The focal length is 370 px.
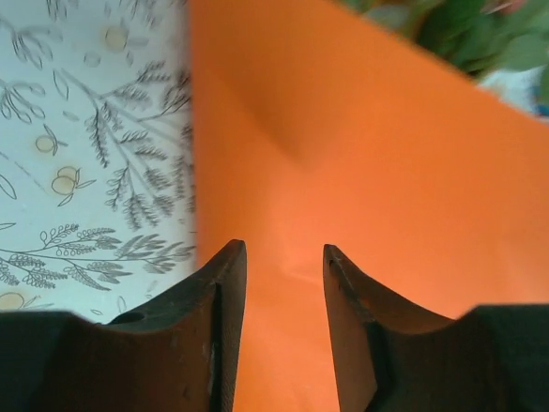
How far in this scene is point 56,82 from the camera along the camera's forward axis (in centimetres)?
15.2

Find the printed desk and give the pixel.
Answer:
(78,166)

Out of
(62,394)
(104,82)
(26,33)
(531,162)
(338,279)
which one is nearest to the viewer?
(62,394)

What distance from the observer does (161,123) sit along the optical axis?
7.49 inches

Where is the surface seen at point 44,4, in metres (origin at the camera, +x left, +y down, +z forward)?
(0.088, -0.078, 0.141)

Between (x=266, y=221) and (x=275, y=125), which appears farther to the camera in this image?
(x=266, y=221)

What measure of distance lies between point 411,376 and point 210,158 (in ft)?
0.577

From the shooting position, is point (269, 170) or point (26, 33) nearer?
point (26, 33)

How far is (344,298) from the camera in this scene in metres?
0.089

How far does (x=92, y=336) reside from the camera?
0.039 meters

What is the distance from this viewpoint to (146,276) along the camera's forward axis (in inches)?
8.57

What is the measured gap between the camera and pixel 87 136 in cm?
16.8

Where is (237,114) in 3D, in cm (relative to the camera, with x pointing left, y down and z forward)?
(2.0, -4.9, 19.8)

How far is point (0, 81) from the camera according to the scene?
0.460 feet

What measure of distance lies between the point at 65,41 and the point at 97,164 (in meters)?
0.054

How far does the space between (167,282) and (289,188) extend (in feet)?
0.318

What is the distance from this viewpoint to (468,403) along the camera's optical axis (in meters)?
0.037

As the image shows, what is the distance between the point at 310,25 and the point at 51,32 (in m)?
0.112

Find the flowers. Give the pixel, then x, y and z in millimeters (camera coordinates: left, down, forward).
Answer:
(472, 24), at (-139, -127, 252)
